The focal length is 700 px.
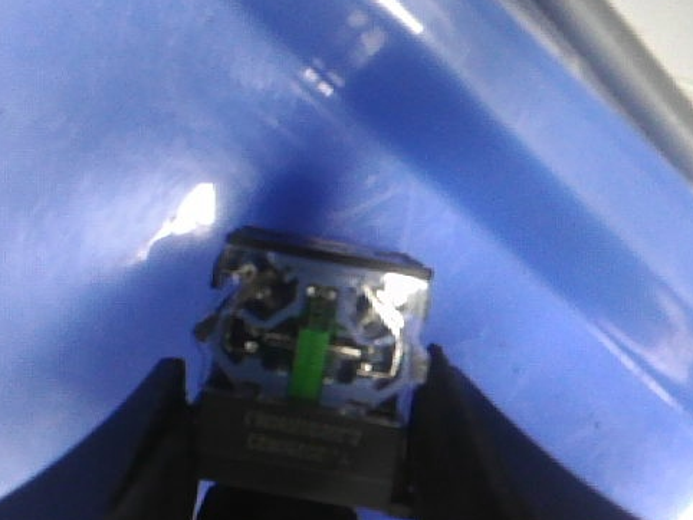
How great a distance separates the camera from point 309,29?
0.125 metres

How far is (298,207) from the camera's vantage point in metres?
0.140

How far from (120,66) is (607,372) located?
0.116 meters

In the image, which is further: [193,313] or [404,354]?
[193,313]

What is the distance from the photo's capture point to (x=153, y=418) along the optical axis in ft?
0.316

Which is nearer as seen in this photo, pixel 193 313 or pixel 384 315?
pixel 384 315

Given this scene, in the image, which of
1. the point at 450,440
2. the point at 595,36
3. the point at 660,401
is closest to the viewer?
the point at 450,440

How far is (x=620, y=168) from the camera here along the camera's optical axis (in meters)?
0.116

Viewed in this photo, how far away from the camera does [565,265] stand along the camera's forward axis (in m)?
0.136

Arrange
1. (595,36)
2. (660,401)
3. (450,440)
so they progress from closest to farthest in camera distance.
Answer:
1. (450,440)
2. (595,36)
3. (660,401)

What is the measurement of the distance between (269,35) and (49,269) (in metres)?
0.063

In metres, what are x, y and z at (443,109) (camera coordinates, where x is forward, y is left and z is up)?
(0.120, -0.016, 0.025)

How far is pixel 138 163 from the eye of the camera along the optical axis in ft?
0.446

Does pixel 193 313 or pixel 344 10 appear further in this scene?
pixel 193 313

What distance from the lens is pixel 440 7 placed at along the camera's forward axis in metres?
0.109

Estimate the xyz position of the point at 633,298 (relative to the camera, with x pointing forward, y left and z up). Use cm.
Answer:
(13.1, -5.2, -0.7)

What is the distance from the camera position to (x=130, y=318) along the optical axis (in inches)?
5.55

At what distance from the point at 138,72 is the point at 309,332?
0.204 feet

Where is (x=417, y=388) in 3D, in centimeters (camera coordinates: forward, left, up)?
(11.7, -1.2, -2.1)

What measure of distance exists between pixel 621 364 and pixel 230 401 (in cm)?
8.6

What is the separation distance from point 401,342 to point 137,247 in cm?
5.9

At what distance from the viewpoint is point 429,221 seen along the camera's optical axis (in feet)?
0.466

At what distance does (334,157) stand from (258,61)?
0.077 ft
